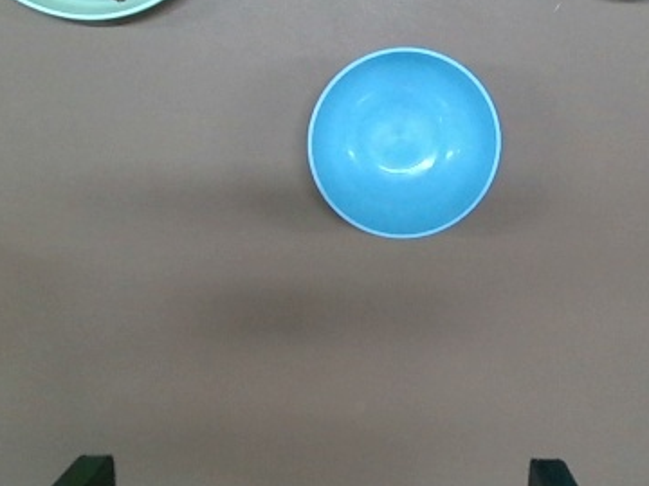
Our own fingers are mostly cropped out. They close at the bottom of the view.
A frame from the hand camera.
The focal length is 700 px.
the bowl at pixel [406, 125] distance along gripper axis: 36.9cm
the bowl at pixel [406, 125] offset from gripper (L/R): Right 3.7cm
